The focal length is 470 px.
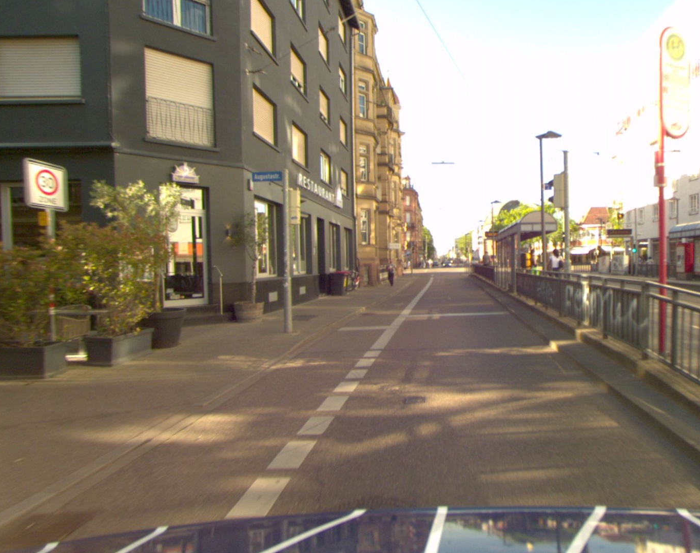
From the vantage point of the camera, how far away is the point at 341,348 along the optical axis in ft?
31.8

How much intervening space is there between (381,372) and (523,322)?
4.90 meters

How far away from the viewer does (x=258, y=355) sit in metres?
9.11

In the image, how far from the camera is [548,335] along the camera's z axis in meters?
8.75

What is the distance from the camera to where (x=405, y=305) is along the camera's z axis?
17676mm

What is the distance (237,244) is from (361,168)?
689 inches

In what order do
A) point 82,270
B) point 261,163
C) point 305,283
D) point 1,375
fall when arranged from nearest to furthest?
1. point 1,375
2. point 82,270
3. point 261,163
4. point 305,283

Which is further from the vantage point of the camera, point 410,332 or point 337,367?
point 410,332

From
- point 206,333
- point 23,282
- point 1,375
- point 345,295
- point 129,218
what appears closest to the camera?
point 23,282

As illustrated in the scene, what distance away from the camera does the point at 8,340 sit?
7144mm

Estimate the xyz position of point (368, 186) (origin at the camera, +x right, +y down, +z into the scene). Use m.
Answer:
(1.39, -5.52, 28.93)

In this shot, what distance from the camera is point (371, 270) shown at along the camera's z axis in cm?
2927

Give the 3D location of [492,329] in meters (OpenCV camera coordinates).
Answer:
(3.38, 1.24, 10.46)

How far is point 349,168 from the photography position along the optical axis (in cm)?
2653

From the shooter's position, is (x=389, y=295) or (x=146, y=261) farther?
(x=389, y=295)

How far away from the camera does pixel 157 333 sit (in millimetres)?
9080

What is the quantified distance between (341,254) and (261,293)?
10.7 metres

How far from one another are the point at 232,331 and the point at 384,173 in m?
28.6

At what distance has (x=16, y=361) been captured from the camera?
7.22 m

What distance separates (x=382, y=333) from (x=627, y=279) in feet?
69.2

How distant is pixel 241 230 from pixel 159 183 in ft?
6.58

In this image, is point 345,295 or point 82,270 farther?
point 345,295

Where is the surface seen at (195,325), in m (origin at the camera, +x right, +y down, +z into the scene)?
(-2.85, 0.95, 9.89)
